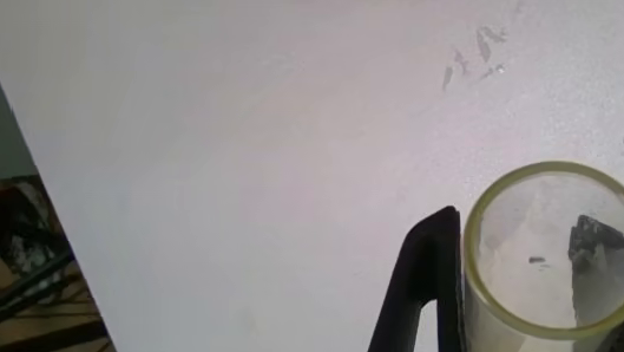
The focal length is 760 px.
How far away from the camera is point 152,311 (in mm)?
444

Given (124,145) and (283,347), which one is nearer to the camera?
(283,347)

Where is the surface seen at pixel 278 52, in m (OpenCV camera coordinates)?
(-0.013, -0.054, 0.359)

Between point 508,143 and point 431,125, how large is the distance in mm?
36

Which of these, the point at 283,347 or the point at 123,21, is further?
the point at 123,21

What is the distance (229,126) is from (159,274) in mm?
102

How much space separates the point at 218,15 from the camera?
1.259 feet

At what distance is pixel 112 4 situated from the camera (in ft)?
1.44

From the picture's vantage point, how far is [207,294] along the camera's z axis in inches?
16.15

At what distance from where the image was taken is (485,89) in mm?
285

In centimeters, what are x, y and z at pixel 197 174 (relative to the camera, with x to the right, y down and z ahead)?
(-5.5, 0.0, 40.5)

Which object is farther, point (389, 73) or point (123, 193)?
point (123, 193)

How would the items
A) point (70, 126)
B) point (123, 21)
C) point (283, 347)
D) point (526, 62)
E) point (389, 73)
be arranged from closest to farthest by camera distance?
point (526, 62) < point (389, 73) < point (283, 347) < point (123, 21) < point (70, 126)

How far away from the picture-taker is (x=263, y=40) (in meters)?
0.36

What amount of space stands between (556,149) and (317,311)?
0.14 m

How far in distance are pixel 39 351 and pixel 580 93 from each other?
1371 millimetres

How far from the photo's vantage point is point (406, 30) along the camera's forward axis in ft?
1.01

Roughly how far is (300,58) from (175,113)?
0.09 m

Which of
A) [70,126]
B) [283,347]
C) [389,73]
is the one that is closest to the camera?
[389,73]

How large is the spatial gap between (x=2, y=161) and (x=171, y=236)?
1.971 ft

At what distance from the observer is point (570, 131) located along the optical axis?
0.26 meters

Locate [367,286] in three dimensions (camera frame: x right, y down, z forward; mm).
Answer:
(25, 48, 333)

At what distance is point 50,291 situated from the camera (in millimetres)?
1962
